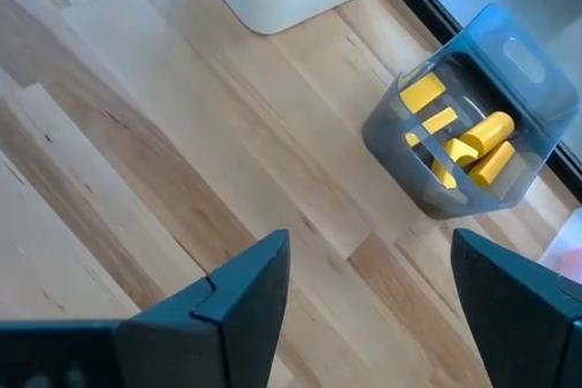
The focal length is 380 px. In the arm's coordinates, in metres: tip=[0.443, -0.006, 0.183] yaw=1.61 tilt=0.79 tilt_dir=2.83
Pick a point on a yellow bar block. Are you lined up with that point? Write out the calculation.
Yellow bar block: at (444, 116)
Spot straight below the gripper: (268, 295)
Gap right in the image ≈ 0.158 m
Gap up in the image ≈ 0.172 m
Image right, in the arm's axes = (cos(yaw), sin(yaw)) = (cos(1.61), sin(1.61)) = (-0.039, 0.999)
Image up, in the arm's axes = (-sin(yaw), cos(yaw)) = (-0.999, -0.039)
Move = gap right × image right + gap up × image up = 0.158 × (-0.039, 0.999) + 0.172 × (-0.999, -0.039) = (-0.178, 0.151) m
New position = tip + move = (0.443, -0.006) + (-0.178, 0.151) = (0.265, 0.145) m
Length of the move = √((-0.178)² + 0.151²) = 0.233 m
Lined up (within 0.02 m)? 0.233 ≥ 0.02, so no
